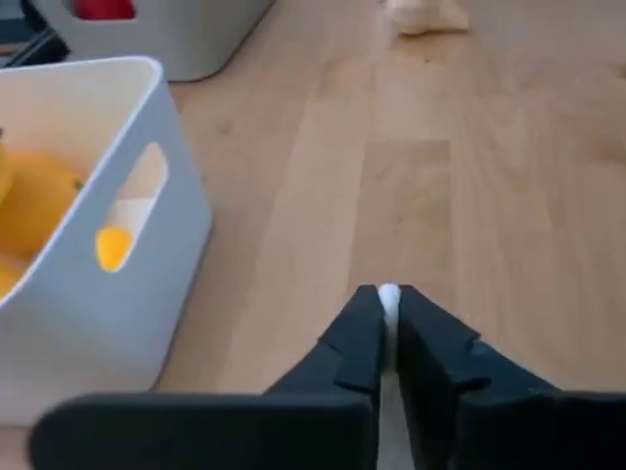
Q: What depth does the camera see the surface at (374, 92) at?
A. 19.8 in
B. 3.7 in
C. 6.5 in
D. 11.3 in
A: D
Q: What depth does the camera see the surface at (257, 329) at?
A. 33.7 in
B. 3.4 in
C. 7.2 in
D. 15.6 in
A: C
Q: What depth does the camera see the surface at (506, 50) at?
A. 7.8 in
B. 11.6 in
A: B
